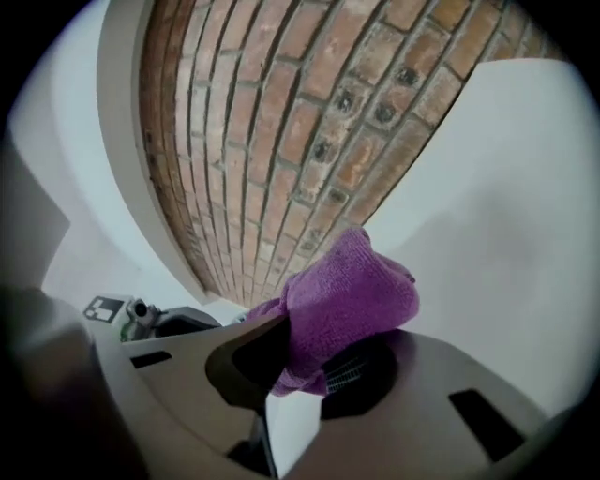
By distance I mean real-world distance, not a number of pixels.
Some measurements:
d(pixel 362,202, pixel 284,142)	20 cm.
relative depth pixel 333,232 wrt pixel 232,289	-54 cm.
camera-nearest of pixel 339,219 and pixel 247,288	Pixel 339,219.
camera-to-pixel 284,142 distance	23 cm.
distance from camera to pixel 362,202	28 cm.
